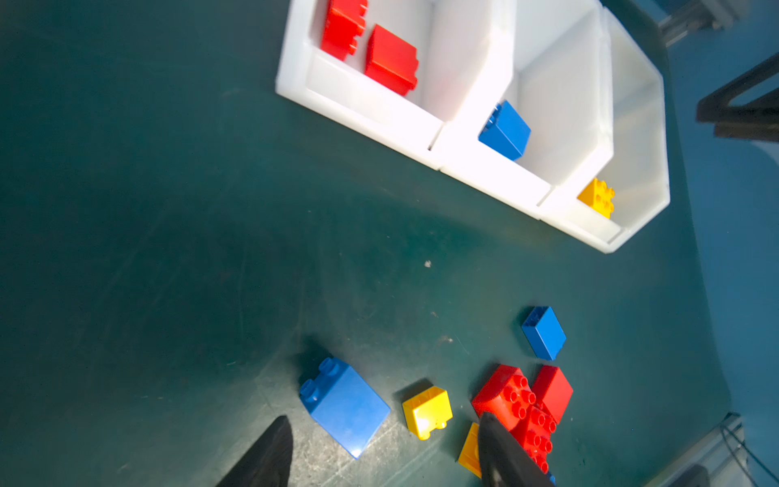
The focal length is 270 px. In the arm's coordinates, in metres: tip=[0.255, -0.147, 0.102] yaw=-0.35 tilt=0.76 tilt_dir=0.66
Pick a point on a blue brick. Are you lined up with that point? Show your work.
Blue brick: at (346, 404)
Going straight down, the gripper lands at: (330, 364)
Gap right in the picture ~ 0.007 m
Gap up in the picture ~ -0.019 m
Picture right, in the arm's axes = (cos(yaw), sin(yaw)) = (cos(-0.35), sin(-0.35)) = (0.939, -0.343)
Picture up, in the arm's axes = (-sin(yaw), cos(yaw)) = (0.343, 0.939)
Move = gap right * picture right + gap up * picture up = 0.007 * (0.939, -0.343) + (-0.019) * (0.343, 0.939) = (0.000, -0.020) m
Goal = tip + move = (0.255, -0.147) + (0.000, -0.020) = (0.255, -0.167) m
Length of the move = sqrt(0.000**2 + (-0.020)**2) = 0.02000 m
Lined up (within 0.02 m)? 0.02000 >= 0.02, so no
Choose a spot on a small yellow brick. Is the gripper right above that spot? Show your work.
Small yellow brick: at (427, 412)
Going straight down, the gripper lands at: (330, 364)
Gap right in the picture ~ 0.073 m
Gap up in the picture ~ -0.038 m
Picture right, in the arm's axes = (cos(yaw), sin(yaw)) = (cos(-0.35), sin(-0.35)) = (0.939, -0.343)
Picture up, in the arm's axes = (-sin(yaw), cos(yaw)) = (0.343, 0.939)
Move = gap right * picture right + gap up * picture up = 0.073 * (0.939, -0.343) + (-0.038) * (0.343, 0.939) = (0.056, -0.061) m
Goal = tip + move = (0.255, -0.147) + (0.056, -0.061) = (0.311, -0.208) m
Length of the move = sqrt(0.056**2 + (-0.061)**2) = 0.083 m
Lined up (within 0.02 m)? 0.083 >= 0.02, so no
